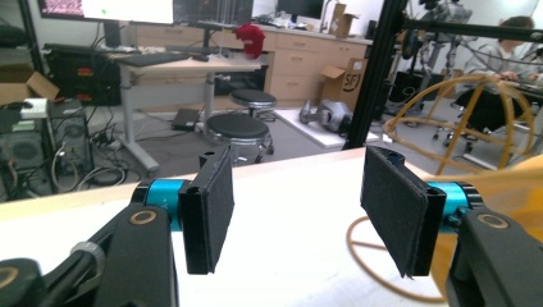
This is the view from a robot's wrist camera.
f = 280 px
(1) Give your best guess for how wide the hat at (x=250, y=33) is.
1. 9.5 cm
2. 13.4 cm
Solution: 2.
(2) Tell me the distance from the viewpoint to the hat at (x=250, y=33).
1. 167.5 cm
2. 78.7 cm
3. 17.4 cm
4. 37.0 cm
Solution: 1.
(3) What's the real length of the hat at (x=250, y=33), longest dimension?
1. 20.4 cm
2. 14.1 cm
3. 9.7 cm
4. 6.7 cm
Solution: 1.
